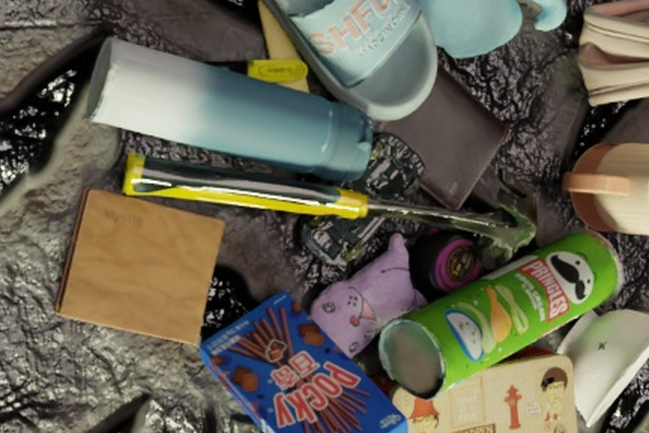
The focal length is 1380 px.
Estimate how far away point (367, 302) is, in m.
1.114
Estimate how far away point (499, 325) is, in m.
1.111
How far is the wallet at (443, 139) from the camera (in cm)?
116.9
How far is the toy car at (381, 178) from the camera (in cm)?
112.8
